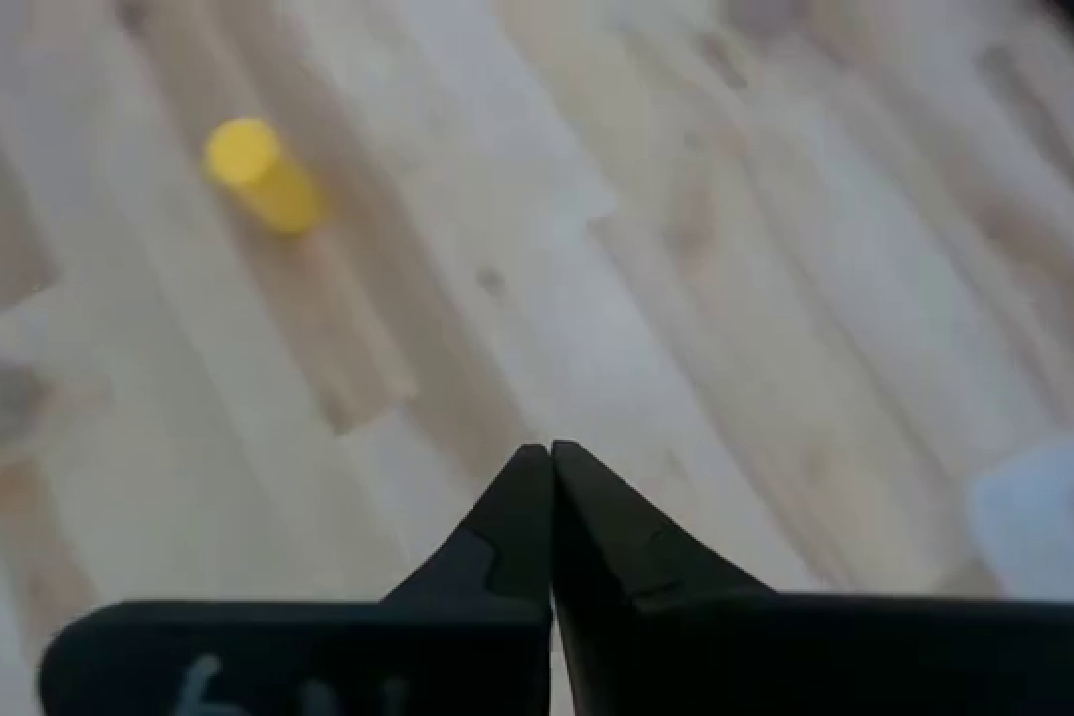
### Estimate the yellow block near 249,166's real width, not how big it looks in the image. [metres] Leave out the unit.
0.028

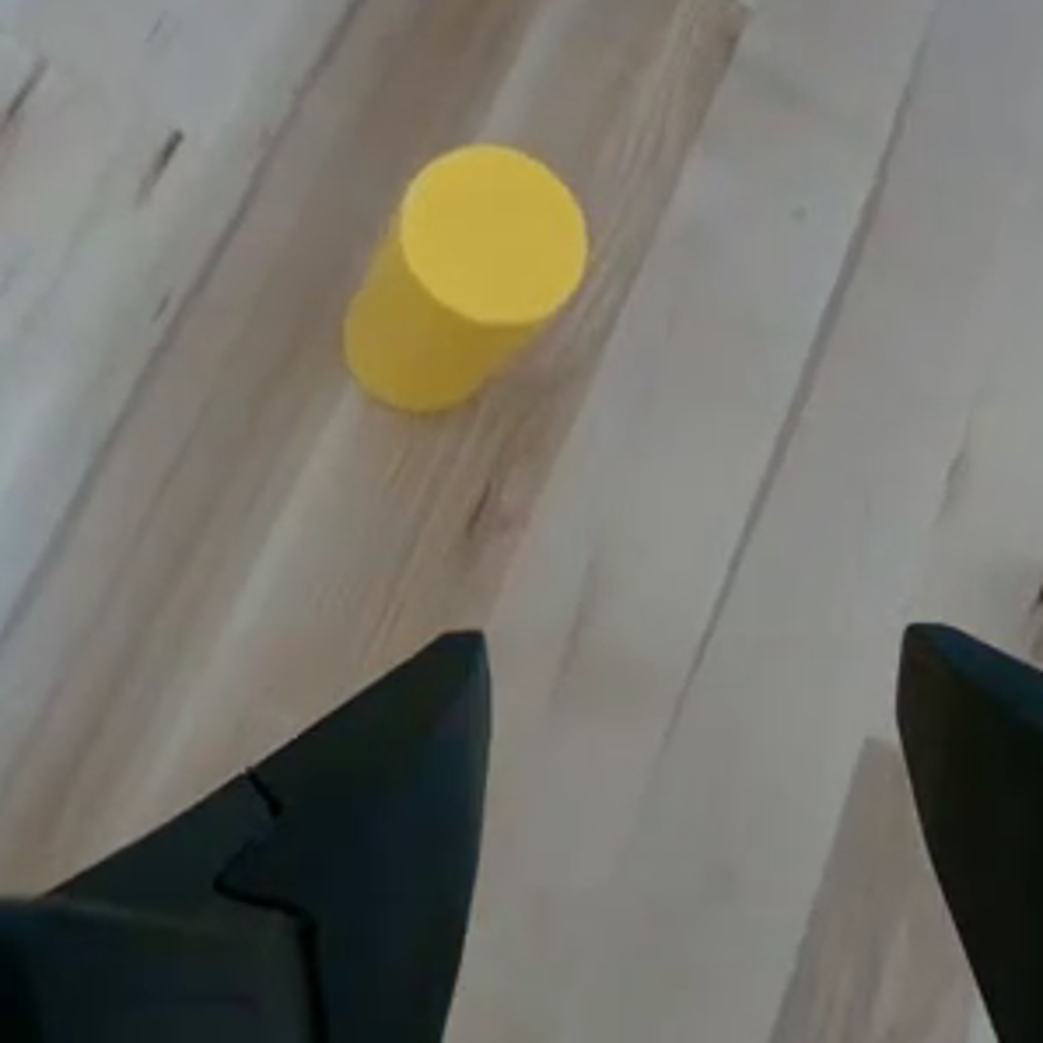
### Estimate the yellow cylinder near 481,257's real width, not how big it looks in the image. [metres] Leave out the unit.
0.027

